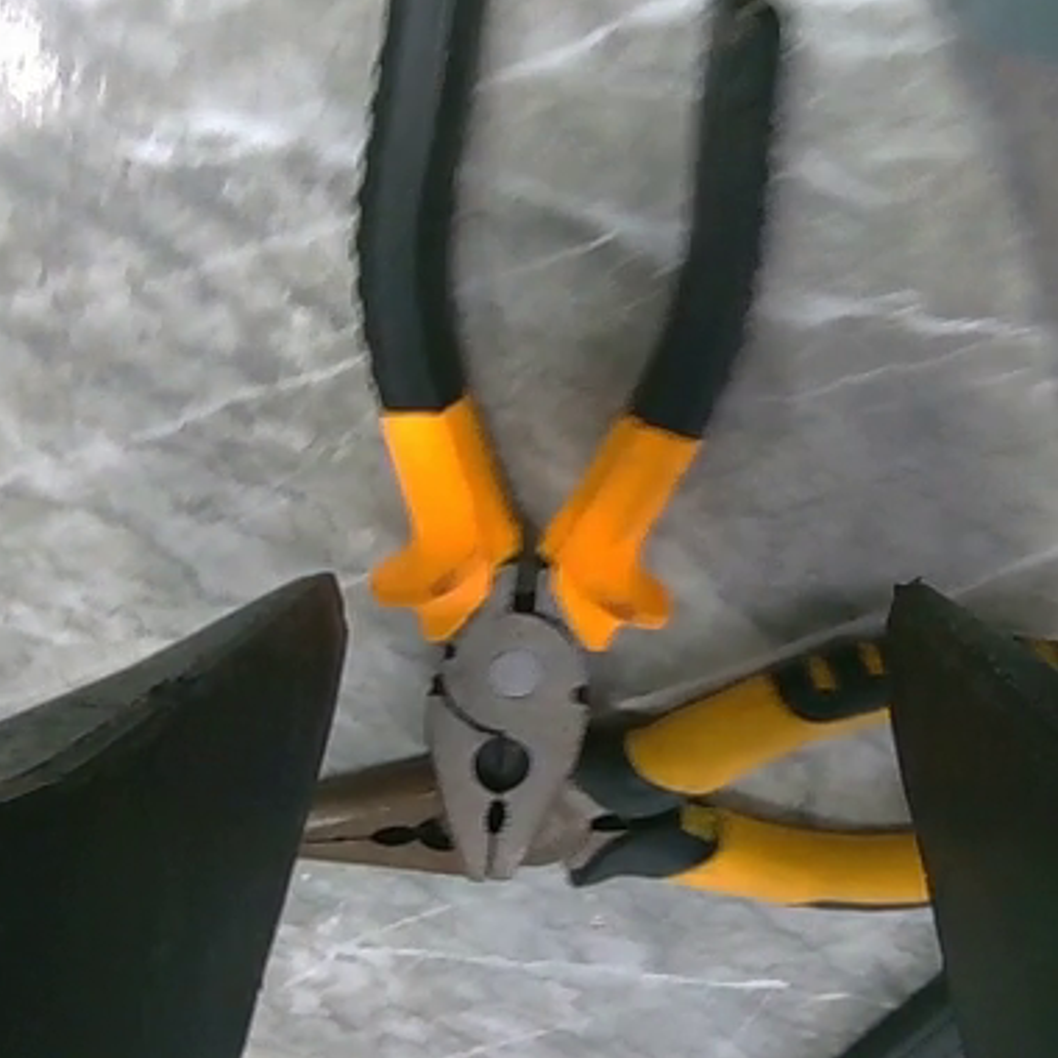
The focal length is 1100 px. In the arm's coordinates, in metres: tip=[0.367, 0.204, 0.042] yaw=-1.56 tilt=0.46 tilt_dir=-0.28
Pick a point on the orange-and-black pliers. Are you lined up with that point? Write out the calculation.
Orange-and-black pliers: at (516, 611)
Where the gripper would land: (598, 563)
Gap right in the image ≈ -0.012 m
Gap up in the image ≈ -0.010 m
Image right, in the arm's axes = (cos(yaw), sin(yaw)) = (cos(-1.56), sin(-1.56)) = (0.011, -1.000)
Image up, in the arm's axes = (-sin(yaw), cos(yaw)) = (1.000, 0.011)
Move = gap right * image right + gap up * image up = -0.012 * (0.011, -1.000) + (-0.010) * (1.000, 0.011) = (-0.010, 0.012) m
Goal = tip + move = (0.367, 0.204) + (-0.010, 0.012) = (0.357, 0.216) m
Length of the move = sqrt((-0.010)^2 + 0.012^2) = 0.016 m
Lined up (within 0.02 m)? 0.016 < 0.02, so yes
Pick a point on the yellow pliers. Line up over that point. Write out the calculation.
Yellow pliers: at (627, 819)
Where the gripper would land: (598, 563)
Gap right in the image ≈ 0.004 m
Gap up in the image ≈ -0.056 m
Image right, in the arm's axes = (cos(yaw), sin(yaw)) = (cos(-1.56), sin(-1.56)) = (0.011, -1.000)
Image up, in the arm's axes = (-sin(yaw), cos(yaw)) = (1.000, 0.011)
Move = gap right * image right + gap up * image up = 0.004 * (0.011, -1.000) + (-0.056) * (1.000, 0.011) = (-0.056, -0.005) m
Goal = tip + move = (0.367, 0.204) + (-0.056, -0.005) = (0.311, 0.199) m
Length of the move = sqrt((-0.056)^2 + (-0.005)^2) = 0.056 m
Lined up already (within 0.02 m)? 0.056 >= 0.02, so no
